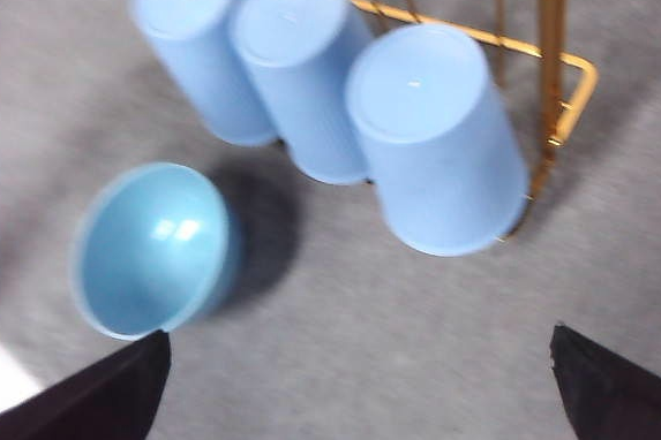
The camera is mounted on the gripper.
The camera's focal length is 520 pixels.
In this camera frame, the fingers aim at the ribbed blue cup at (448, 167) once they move up.
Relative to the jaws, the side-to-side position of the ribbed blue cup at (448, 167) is 1.4 inches to the right.
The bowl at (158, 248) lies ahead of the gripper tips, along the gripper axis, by 10.1 inches.
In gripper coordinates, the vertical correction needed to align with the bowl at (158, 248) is 3.5 inches down.
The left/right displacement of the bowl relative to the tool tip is 6.0 inches to the left.
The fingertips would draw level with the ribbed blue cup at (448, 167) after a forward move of 4.1 inches.
